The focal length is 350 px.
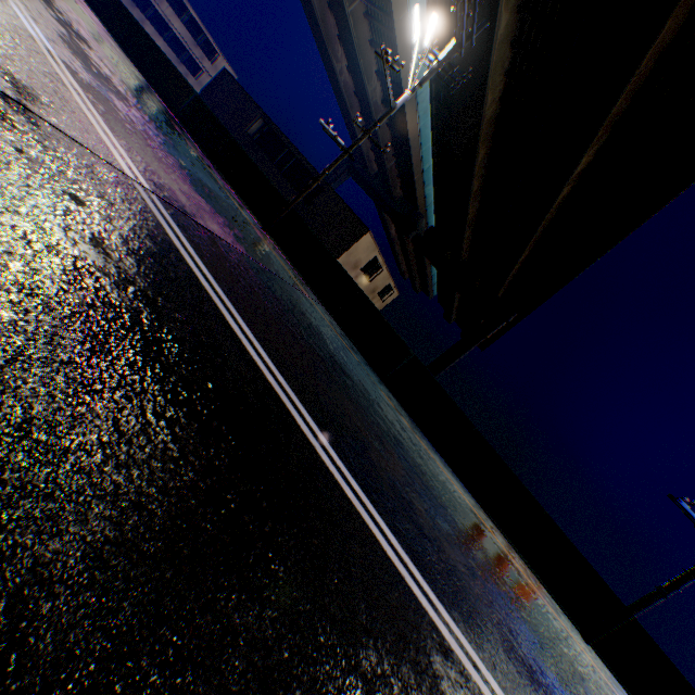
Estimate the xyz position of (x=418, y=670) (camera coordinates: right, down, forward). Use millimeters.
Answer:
(482, 2190, 2355)

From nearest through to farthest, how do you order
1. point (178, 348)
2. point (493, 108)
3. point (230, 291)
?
point (178, 348)
point (230, 291)
point (493, 108)

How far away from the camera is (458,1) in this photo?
32.9 feet

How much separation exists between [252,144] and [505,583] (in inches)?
1162

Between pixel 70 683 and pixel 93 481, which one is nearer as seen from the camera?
pixel 70 683

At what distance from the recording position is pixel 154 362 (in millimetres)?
2295

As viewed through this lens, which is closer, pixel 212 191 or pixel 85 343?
pixel 85 343

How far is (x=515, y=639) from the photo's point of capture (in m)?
4.47

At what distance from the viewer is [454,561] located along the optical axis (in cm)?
458

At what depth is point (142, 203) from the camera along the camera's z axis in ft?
13.7

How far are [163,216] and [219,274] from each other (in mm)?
965

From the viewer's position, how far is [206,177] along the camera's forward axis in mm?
10070

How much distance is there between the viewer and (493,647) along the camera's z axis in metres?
3.69

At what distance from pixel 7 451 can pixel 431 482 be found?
662 cm

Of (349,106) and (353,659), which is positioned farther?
(349,106)

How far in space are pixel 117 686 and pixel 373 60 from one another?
120 feet

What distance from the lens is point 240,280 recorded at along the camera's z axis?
5.41 m

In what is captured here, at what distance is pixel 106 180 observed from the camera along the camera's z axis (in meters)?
3.75

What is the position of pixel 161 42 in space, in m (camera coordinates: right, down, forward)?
(-22.58, -36.93, 42.12)

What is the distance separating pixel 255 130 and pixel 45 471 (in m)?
31.5

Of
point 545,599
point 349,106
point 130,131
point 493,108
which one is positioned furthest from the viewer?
point 349,106

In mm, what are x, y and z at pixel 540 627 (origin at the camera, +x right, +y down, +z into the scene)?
(3326, 4825, 5996)

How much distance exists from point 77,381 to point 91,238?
1.57m
